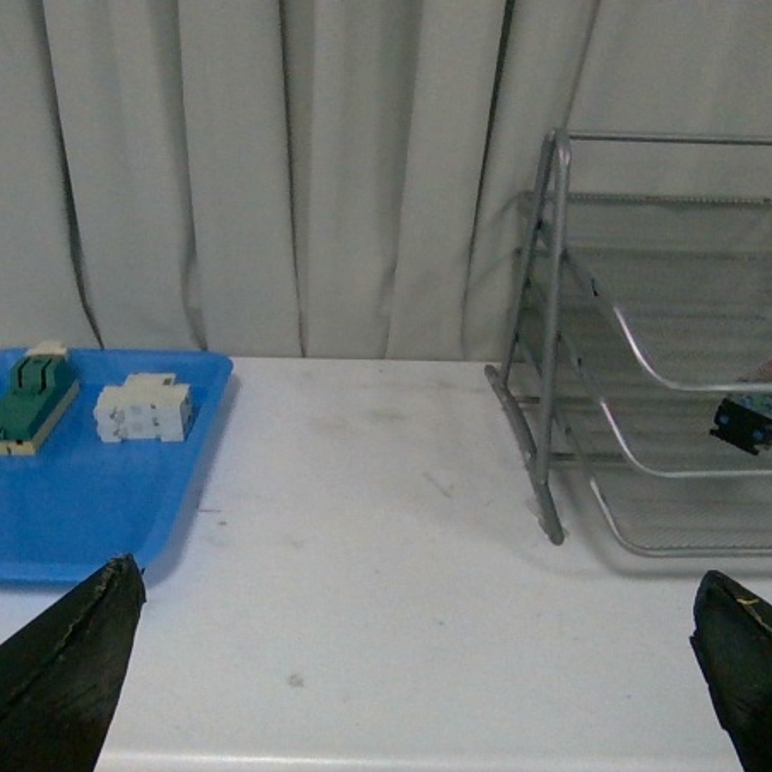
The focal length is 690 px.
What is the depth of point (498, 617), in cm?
44.3
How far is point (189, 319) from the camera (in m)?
0.728
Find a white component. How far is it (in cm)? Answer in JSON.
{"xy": [149, 406], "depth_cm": 59.0}
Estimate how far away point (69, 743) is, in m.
0.081
